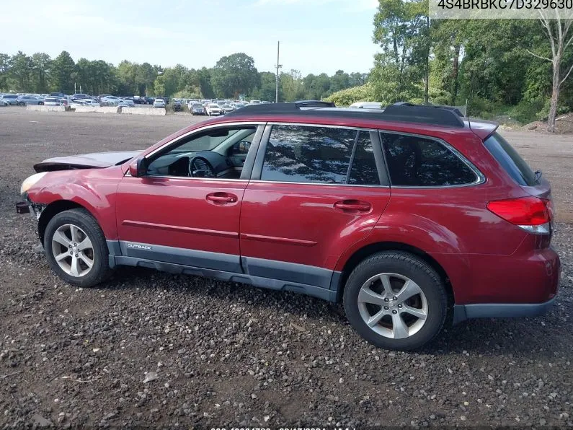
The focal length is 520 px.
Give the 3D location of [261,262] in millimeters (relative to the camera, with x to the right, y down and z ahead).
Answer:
(-204, 388, 4202)

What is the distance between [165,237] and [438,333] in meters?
2.42

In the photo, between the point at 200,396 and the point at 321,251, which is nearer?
the point at 200,396

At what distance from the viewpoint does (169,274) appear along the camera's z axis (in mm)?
5302

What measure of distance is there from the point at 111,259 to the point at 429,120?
3.06 m

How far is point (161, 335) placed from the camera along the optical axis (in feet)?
13.2

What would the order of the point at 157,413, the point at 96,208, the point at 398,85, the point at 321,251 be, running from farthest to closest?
the point at 398,85 → the point at 96,208 → the point at 321,251 → the point at 157,413

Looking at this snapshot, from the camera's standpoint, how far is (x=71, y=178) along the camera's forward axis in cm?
491

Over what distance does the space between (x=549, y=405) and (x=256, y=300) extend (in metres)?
2.47

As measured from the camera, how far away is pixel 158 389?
3.34 m

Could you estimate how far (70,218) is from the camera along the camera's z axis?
15.9 feet

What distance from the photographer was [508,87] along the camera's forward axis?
4990 centimetres

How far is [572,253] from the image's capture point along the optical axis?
20.6 feet

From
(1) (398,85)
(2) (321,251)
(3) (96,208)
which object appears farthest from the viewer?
(1) (398,85)

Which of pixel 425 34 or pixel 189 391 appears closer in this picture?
pixel 189 391

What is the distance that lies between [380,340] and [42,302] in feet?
9.64

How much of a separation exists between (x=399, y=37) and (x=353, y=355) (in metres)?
41.9

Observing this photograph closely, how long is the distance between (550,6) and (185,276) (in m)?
35.4

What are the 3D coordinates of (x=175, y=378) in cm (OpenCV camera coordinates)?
(-74, 108, 346)

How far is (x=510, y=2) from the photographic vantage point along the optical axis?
117 feet

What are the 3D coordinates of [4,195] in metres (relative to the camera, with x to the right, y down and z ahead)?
(-4.87, -0.34, 9.01)

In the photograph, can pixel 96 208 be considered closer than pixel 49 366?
No

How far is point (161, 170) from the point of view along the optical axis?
15.5 feet
